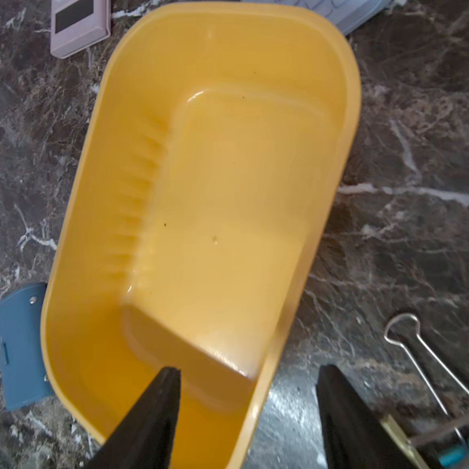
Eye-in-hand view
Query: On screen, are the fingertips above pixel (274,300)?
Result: no
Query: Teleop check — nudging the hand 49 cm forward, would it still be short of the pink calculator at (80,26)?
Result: no
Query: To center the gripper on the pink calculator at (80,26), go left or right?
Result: left
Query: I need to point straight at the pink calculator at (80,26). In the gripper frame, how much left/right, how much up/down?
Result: 17.0 cm left and 13.7 cm up
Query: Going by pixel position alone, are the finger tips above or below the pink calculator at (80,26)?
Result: below
